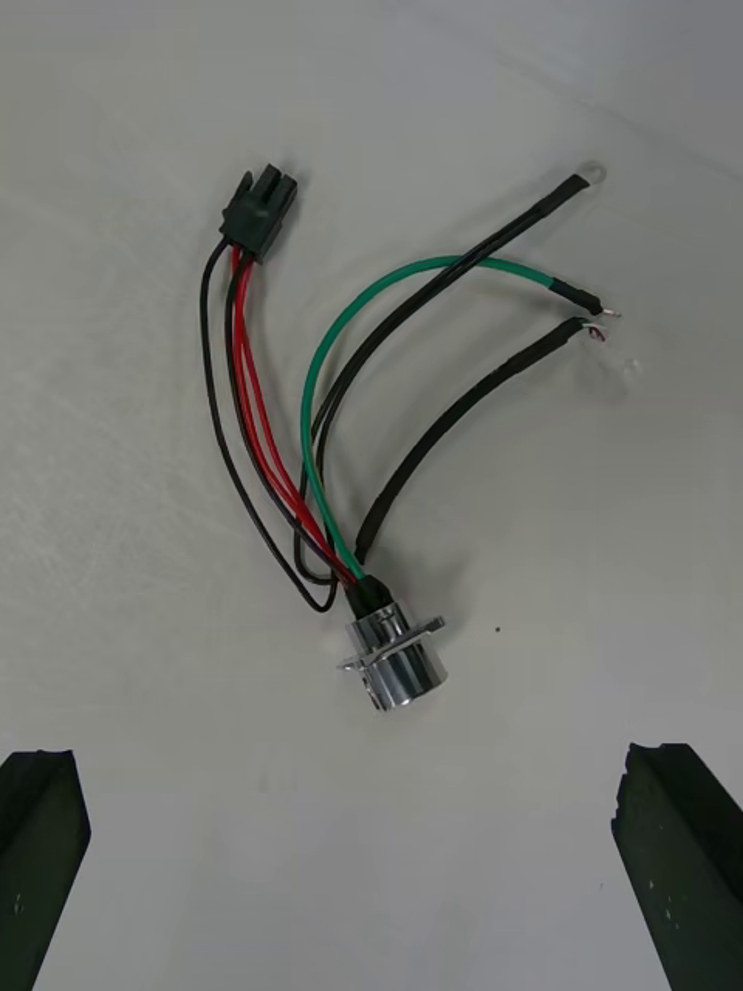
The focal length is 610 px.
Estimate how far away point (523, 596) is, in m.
0.208
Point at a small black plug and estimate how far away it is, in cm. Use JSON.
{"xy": [257, 203], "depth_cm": 17.0}
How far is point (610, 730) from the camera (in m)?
0.220
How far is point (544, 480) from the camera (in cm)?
19.9
